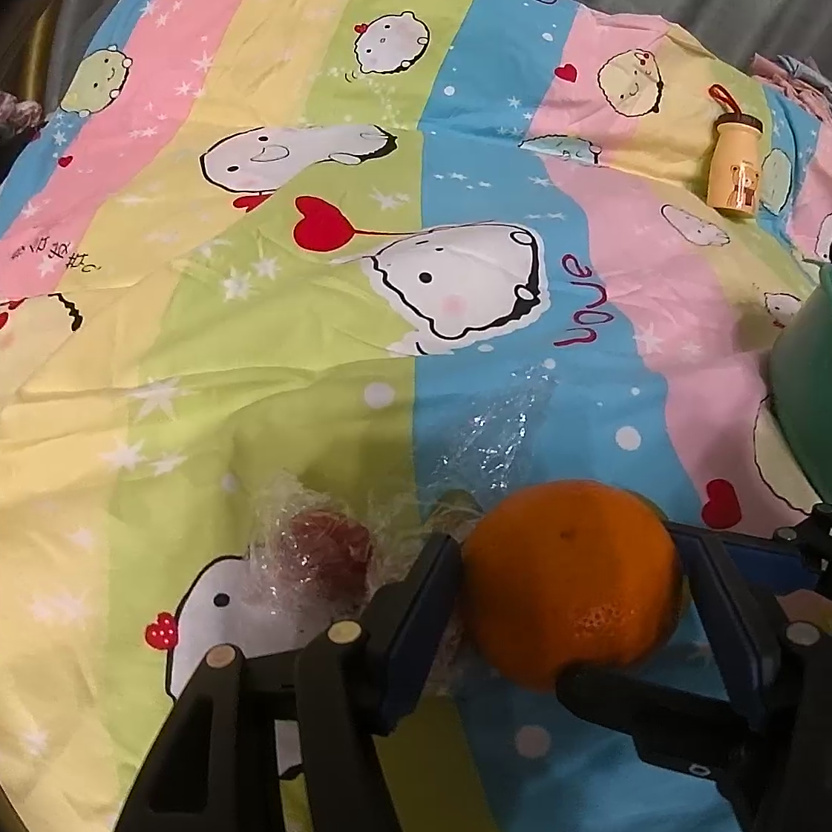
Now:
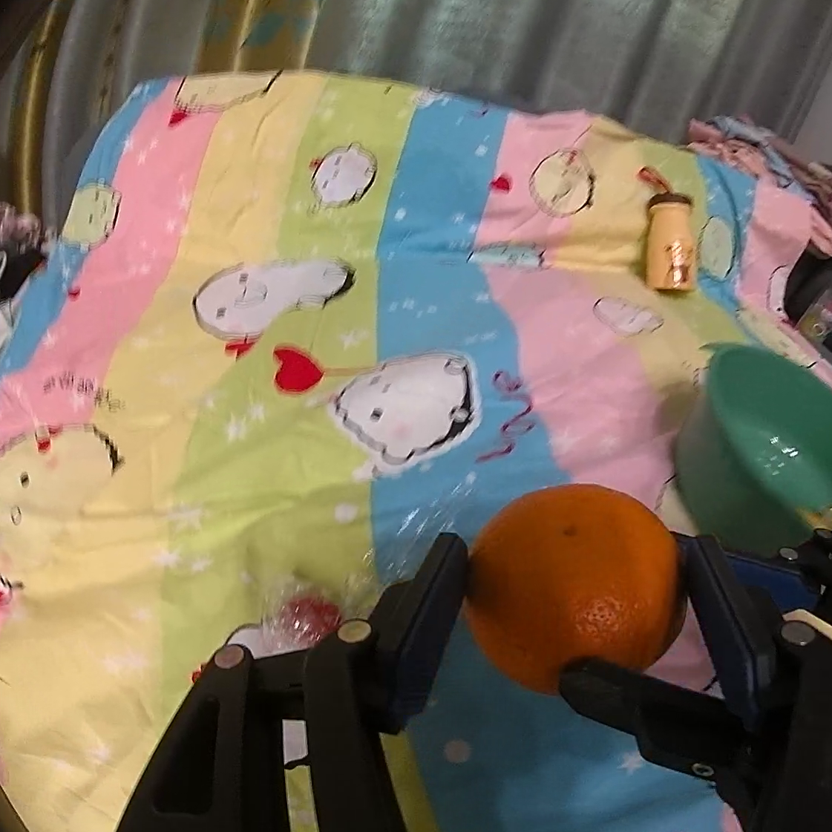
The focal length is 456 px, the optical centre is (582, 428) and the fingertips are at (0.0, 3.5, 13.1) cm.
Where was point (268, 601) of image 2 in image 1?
[258, 520]
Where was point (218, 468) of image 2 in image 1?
[206, 332]
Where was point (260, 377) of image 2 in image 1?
[274, 228]
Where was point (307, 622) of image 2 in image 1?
[320, 557]
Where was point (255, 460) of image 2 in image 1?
[258, 323]
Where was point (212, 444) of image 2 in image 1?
[202, 302]
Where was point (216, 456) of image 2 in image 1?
[205, 317]
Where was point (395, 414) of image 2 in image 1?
[446, 282]
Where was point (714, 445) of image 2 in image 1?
[820, 362]
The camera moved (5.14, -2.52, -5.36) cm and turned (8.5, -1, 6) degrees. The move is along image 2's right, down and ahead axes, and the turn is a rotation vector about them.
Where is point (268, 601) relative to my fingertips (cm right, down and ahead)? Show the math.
Same point in image 1: (258, 520)
Lens distortion: too large to triangulate
Depth by eye: about 16.8 cm
Right of the camera: about -15.1 cm
Down from the camera: about 8.3 cm
From the fingertips = (right, down, depth) - fingertips = (-15.1, 8.3, 16.8) - (0.0, 3.5, 13.1) = (-15.1, 4.8, 3.7) cm
Between the fingers? no
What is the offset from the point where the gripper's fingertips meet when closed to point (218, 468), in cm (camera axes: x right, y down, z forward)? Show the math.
Same point in image 1: (206, 332)
Lens distortion: too large to triangulate
Depth by eye: about 19.7 cm
Right of the camera: about -20.7 cm
Down from the camera: about 2.3 cm
From the fingertips = (right, down, depth) - fingertips = (-20.7, 2.3, 19.7) - (0.0, 3.5, 13.1) = (-20.7, -1.2, 6.6) cm
Between the fingers? no
